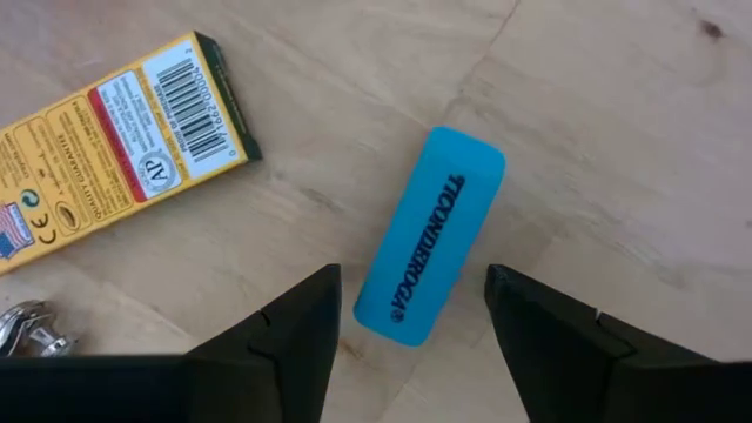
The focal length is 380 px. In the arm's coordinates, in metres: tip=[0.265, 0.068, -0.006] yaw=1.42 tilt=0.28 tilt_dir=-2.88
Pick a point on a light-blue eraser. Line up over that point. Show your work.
Light-blue eraser: pixel (434, 229)
Where the gripper would land: (415, 276)
Gap right in the image ≈ 0.005 m
Gap up in the image ≈ 0.015 m
Image right, in the arm's axes = (cos(yaw), sin(yaw)) = (cos(1.42), sin(1.42)) = (0.150, 0.989)
Image up, in the arm's axes = (-sin(yaw), cos(yaw)) = (-0.989, 0.150)
Move = gap right * image right + gap up * image up = 0.005 * (0.150, 0.989) + 0.015 * (-0.989, 0.150) = (-0.014, 0.007) m
Target = tip + move = (0.265, 0.068) + (-0.014, 0.007) = (0.251, 0.075) m
Distance to move = sqrt((-0.014)^2 + 0.007^2) = 0.016 m
Lined up before moving (within 0.02 m)? 0.016 < 0.02, so yes
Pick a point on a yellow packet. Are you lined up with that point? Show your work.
Yellow packet: pixel (123, 129)
Where the gripper would land: (415, 276)
Gap right in the image ≈ -0.080 m
Gap up in the image ≈ 0.041 m
Image right, in the arm's axes = (cos(yaw), sin(yaw)) = (cos(1.42), sin(1.42)) = (0.150, 0.989)
Image up, in the arm's axes = (-sin(yaw), cos(yaw)) = (-0.989, 0.150)
Move = gap right * image right + gap up * image up = -0.080 * (0.150, 0.989) + 0.041 * (-0.989, 0.150) = (-0.053, -0.073) m
Target = tip + move = (0.265, 0.068) + (-0.053, -0.073) = (0.212, -0.005) m
Distance to move = sqrt((-0.053)^2 + (-0.073)^2) = 0.090 m
Lined up (within 0.02 m)? 0.090 >= 0.02, so no
